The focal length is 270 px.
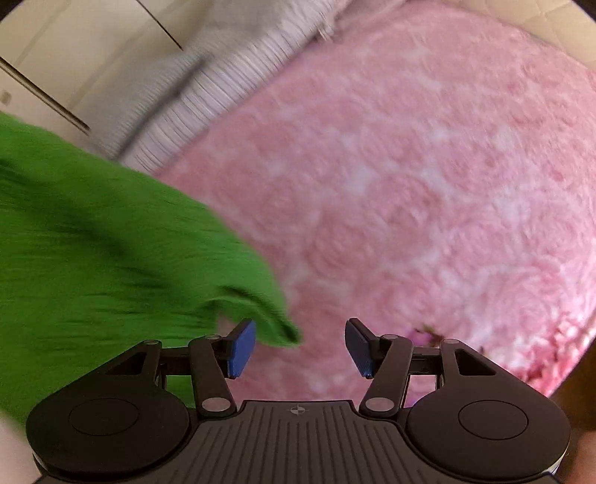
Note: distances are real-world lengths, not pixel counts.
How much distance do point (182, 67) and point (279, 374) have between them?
748 mm

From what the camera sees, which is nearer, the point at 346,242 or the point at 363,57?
the point at 346,242

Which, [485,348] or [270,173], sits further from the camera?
[270,173]

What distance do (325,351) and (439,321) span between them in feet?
0.474

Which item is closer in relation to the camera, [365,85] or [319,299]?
[319,299]

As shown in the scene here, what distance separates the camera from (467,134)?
0.341m

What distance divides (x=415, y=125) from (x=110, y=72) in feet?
5.254

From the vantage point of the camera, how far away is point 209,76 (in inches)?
21.33

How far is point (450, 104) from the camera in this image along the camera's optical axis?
370 mm

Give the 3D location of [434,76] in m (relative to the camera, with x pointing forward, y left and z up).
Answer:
(0.399, -0.280, 0.357)

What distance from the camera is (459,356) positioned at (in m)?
0.076

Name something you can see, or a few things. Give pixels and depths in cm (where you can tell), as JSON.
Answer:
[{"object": "green knitted garment", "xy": [104, 246]}, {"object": "pink fleece blanket", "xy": [428, 186], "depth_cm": 34.5}]

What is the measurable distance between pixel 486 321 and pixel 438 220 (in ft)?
0.470

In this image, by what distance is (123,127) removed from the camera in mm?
574

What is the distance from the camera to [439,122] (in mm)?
368

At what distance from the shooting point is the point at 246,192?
475 millimetres

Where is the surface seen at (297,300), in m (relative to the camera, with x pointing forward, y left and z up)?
(0.368, -0.010, -0.054)

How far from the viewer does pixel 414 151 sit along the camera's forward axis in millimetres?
371
